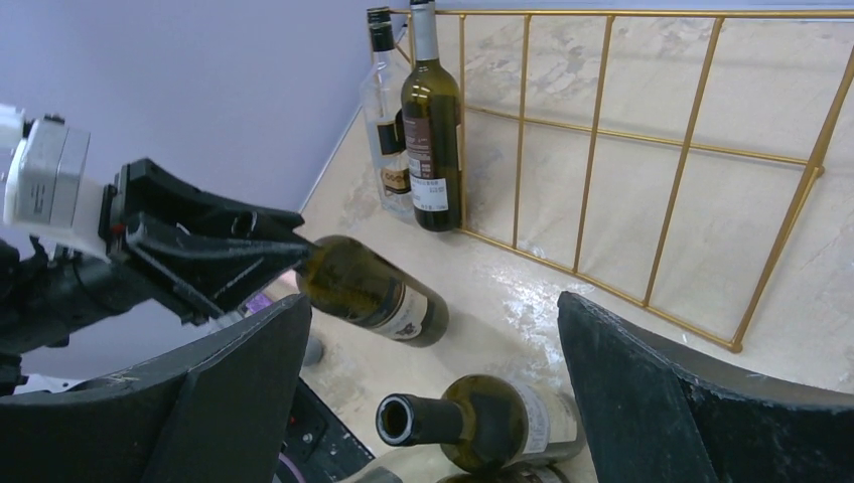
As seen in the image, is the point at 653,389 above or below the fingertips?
below

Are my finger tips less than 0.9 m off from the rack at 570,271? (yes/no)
yes

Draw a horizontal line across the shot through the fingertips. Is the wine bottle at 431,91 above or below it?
above

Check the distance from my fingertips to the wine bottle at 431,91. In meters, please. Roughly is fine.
around 0.42 m

